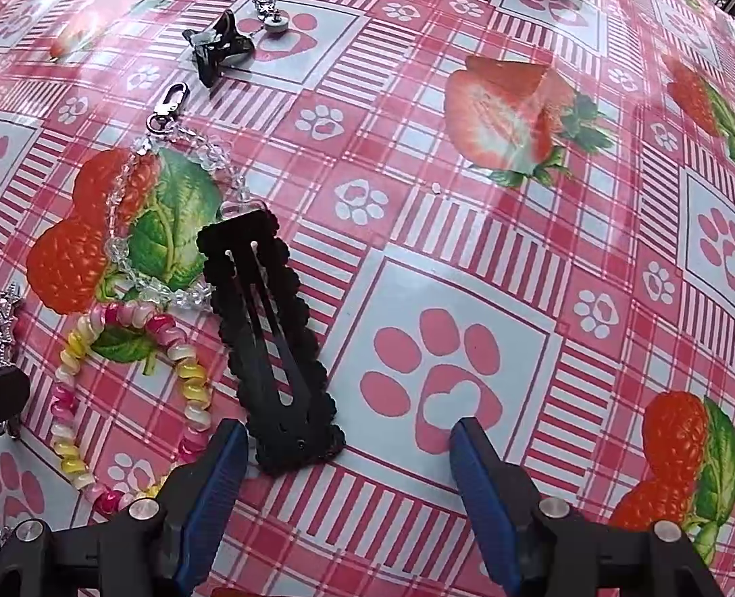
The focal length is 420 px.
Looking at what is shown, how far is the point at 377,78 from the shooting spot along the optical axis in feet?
0.547

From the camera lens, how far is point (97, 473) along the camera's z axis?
0.114 m

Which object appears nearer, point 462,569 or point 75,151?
point 462,569

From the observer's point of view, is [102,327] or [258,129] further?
[258,129]

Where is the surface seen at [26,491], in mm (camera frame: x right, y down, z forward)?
(-133, 74, 108)

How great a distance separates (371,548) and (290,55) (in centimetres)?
20.4

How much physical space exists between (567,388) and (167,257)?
0.150m

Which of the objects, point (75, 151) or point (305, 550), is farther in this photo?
point (75, 151)

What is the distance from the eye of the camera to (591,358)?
136 millimetres

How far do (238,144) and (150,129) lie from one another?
41 mm

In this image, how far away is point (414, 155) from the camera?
0.155 m

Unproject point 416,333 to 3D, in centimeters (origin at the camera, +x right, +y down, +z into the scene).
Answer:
(1.6, 1.1, 13.4)

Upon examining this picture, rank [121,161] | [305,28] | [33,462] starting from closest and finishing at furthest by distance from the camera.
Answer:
[33,462] < [121,161] < [305,28]

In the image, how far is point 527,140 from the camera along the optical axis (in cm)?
16.1

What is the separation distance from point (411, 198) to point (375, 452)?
0.089 m

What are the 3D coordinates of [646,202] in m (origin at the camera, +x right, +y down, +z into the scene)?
(0.130, -0.046, 0.158)

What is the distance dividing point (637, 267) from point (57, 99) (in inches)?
11.60

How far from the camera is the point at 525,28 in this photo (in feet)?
0.617

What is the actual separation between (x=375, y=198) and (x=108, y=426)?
0.413ft

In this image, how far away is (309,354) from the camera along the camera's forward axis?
127 millimetres

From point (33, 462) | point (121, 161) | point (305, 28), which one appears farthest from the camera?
point (305, 28)

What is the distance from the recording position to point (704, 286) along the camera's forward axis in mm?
149

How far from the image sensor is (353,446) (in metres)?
0.123
